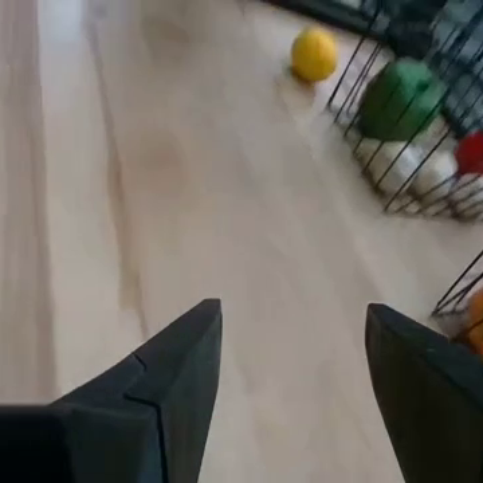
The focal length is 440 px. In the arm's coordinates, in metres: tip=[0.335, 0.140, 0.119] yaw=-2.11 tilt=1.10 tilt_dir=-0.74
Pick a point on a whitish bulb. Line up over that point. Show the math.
Whitish bulb: at (476, 193)
Spot straight below the gripper: (176, 456)
Error right in the picture ≈ 0.286 m
Error up in the picture ≈ 0.280 m
Picture right, in the arm's axes = (cos(yaw), sin(yaw)) = (cos(-2.11), sin(-2.11)) = (-0.513, -0.858)
Picture up, in the arm's axes = (-sin(yaw), cos(yaw)) = (0.858, -0.513)
Move = error right × picture right + error up × picture up = 0.286 × (-0.513, -0.858) + 0.280 × (0.858, -0.513) = (0.094, -0.389) m
New position = tip + move = (0.335, 0.140) + (0.094, -0.389) = (0.429, -0.249) m
Length of the move = √(0.094² + (-0.389)²) = 0.400 m
Lined up before moving (within 0.02 m)? 0.400 ≥ 0.02, so no
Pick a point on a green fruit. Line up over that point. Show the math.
Green fruit: at (399, 106)
Spot straight below the gripper: (176, 456)
Error right in the picture ≈ 0.181 m
Error up in the picture ≈ 0.339 m
Picture right, in the arm's axes = (cos(yaw), sin(yaw)) = (cos(-2.11), sin(-2.11)) = (-0.513, -0.858)
Picture up, in the arm's axes = (-sin(yaw), cos(yaw)) = (0.858, -0.513)
Move = error right × picture right + error up × picture up = 0.181 × (-0.513, -0.858) + 0.339 × (0.858, -0.513) = (0.198, -0.329) m
New position = tip + move = (0.335, 0.140) + (0.198, -0.329) = (0.533, -0.189) m
Length of the move = √(0.198² + (-0.329)²) = 0.384 m
Lined up before moving (within 0.02 m)? 0.384 ≥ 0.02, so no
